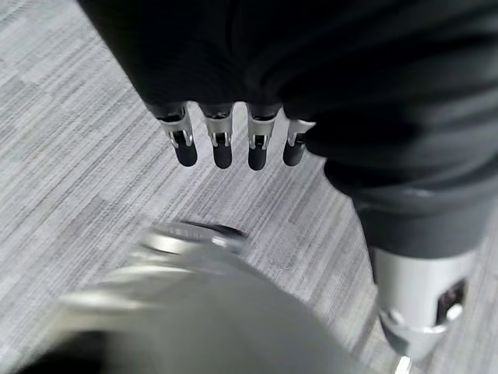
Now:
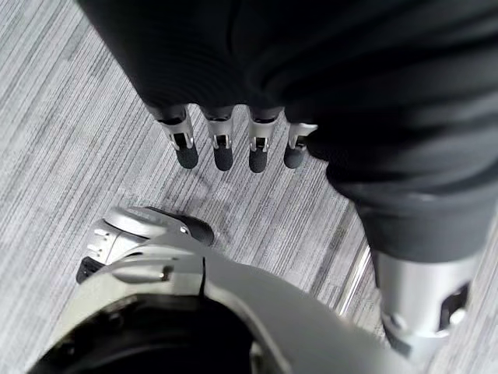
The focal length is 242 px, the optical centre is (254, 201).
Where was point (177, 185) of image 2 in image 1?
[255, 220]
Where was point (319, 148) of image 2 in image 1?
on the gripper
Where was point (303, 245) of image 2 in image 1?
[350, 292]
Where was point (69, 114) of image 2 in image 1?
hidden
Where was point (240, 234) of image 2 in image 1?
[299, 273]
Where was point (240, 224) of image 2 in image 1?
[300, 263]
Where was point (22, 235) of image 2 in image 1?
[121, 244]
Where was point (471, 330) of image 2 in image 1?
out of view
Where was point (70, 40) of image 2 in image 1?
hidden
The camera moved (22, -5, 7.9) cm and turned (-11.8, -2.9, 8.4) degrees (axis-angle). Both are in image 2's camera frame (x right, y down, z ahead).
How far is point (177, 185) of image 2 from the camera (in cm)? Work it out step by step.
In image 1: (255, 220)
Lens distortion: small
With the camera's turn undone = (255, 220) rotated by (11.8, 2.9, -8.4) degrees = (266, 169)
Disparity in x = 266 - 177 = 89 px
Pixels from centre = 266 - 254 = 12 px
Depth = (focal length * move right - pixels from centre * move ahead) / disparity = (242 * 22 - 12 * 7.9) / 89 = (5324 - 94.8) / 89 = 5229.2 / 89 = 58.8 cm
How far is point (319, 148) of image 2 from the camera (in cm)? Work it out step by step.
In image 1: it moves with the camera, so can't triangulate
Depth ~ 7.3 cm
